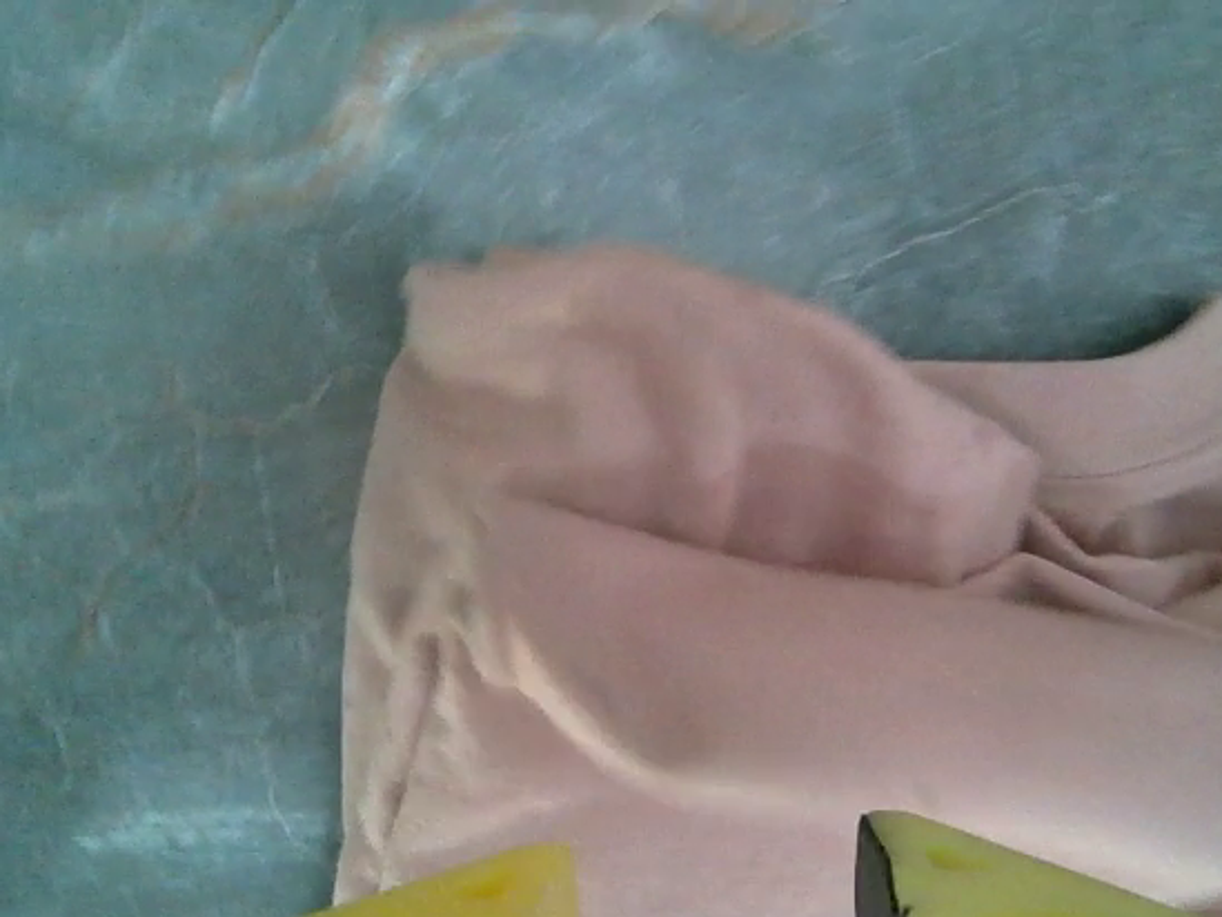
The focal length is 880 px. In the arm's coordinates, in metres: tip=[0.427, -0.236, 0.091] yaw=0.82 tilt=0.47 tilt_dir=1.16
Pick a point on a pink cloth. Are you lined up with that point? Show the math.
Pink cloth: at (720, 579)
Where the gripper would land: (632, 751)
Gap right in the image ≈ 0.019 m
Gap up in the image ≈ 0.018 m
Image right, in the arm's axes = (cos(yaw), sin(yaw)) = (cos(0.82), sin(0.82)) = (0.682, 0.731)
Image up, in the arm's axes = (-sin(yaw), cos(yaw)) = (-0.731, 0.682)
Move = gap right * image right + gap up * image up = 0.019 * (0.682, 0.731) + 0.018 * (-0.731, 0.682) = (0.000, 0.026) m
Target = tip + move = (0.427, -0.236) + (0.000, 0.026) = (0.427, -0.210) m
Length of the move = sqrt(0.000^2 + 0.026^2) = 0.026 m
Lined up (within 0.02 m)? 0.026 >= 0.02, so no
